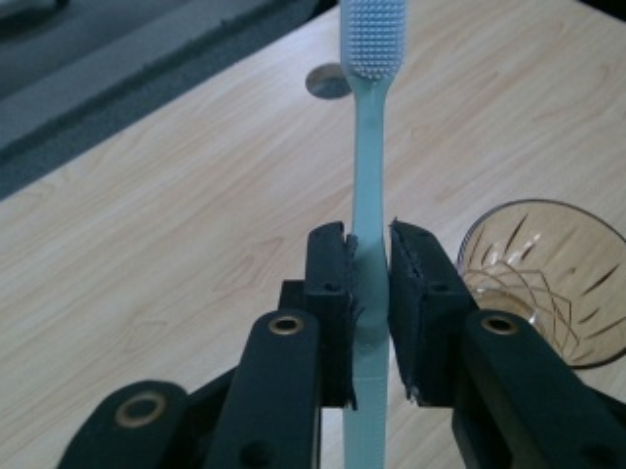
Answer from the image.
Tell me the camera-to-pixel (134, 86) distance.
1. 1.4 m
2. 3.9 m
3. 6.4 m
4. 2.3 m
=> 1.
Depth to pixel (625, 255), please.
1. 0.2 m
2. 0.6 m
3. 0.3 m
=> 1.
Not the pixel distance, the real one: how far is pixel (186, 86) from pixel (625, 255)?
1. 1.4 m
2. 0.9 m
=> 1.
